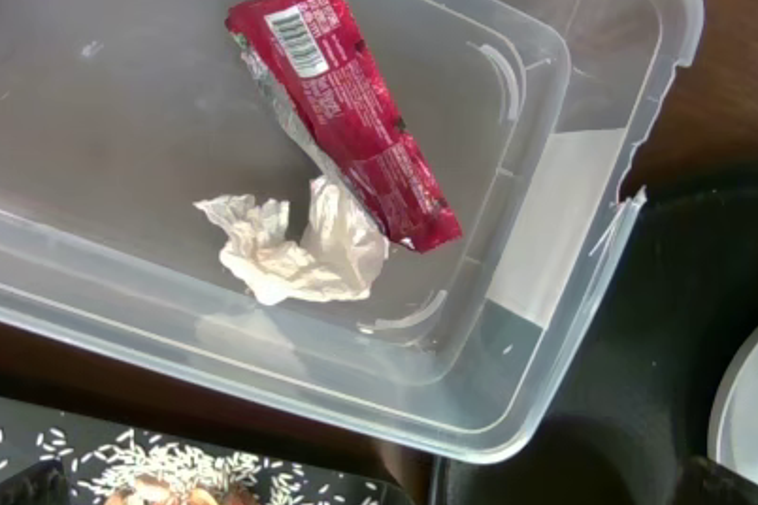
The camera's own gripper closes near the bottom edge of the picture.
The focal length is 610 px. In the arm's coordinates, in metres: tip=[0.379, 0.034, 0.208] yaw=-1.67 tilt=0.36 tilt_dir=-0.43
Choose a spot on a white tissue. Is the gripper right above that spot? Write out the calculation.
White tissue: pixel (319, 270)
Going straight down, the gripper lands at: (325, 302)
Error right in the picture ≈ -0.002 m
Error up in the picture ≈ 0.015 m
Picture right, in the arm's axes = (cos(yaw), sin(yaw)) = (cos(-1.67), sin(-1.67)) = (-0.099, -0.995)
Picture up, in the arm's axes = (-sin(yaw), cos(yaw)) = (0.995, -0.099)
Move = error right · picture right + error up · picture up = -0.002 · (-0.099, -0.995) + 0.015 · (0.995, -0.099) = (0.015, 0.001) m
New position = tip + move = (0.379, 0.034) + (0.015, 0.001) = (0.394, 0.035) m
Distance to move = √(0.015² + 0.001²) = 0.015 m
Lined up (within 0.02 m)? 0.015 < 0.02, so yes
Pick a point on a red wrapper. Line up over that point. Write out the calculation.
Red wrapper: pixel (293, 27)
Going straight down, the gripper lands at: (325, 302)
Error right in the picture ≈ -0.014 m
Error up in the picture ≈ 0.122 m
Picture right, in the arm's axes = (cos(yaw), sin(yaw)) = (cos(-1.67), sin(-1.67)) = (-0.099, -0.995)
Picture up, in the arm's axes = (-sin(yaw), cos(yaw)) = (0.995, -0.099)
Move = error right · picture right + error up · picture up = -0.014 · (-0.099, -0.995) + 0.122 · (0.995, -0.099) = (0.123, 0.002) m
New position = tip + move = (0.379, 0.034) + (0.123, 0.002) = (0.502, 0.036) m
Distance to move = √(0.123² + 0.002²) = 0.123 m
Lined up before the move (within 0.02 m)? 0.123 ≥ 0.02, so no
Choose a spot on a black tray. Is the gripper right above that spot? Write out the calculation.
Black tray: pixel (745, 238)
Going straight down, the gripper lands at: (325, 302)
Error right in the picture ≈ 0.231 m
Error up in the picture ≈ 0.028 m
Picture right, in the arm's axes = (cos(yaw), sin(yaw)) = (cos(-1.67), sin(-1.67)) = (-0.099, -0.995)
Picture up, in the arm's axes = (-sin(yaw), cos(yaw)) = (0.995, -0.099)
Move = error right · picture right + error up · picture up = 0.231 · (-0.099, -0.995) + 0.028 · (0.995, -0.099) = (0.005, -0.233) m
New position = tip + move = (0.379, 0.034) + (0.005, -0.233) = (0.384, -0.199) m
Distance to move = √(0.005² + (-0.233)²) = 0.233 m
Lined up (within 0.02 m)? 0.233 ≥ 0.02, so no
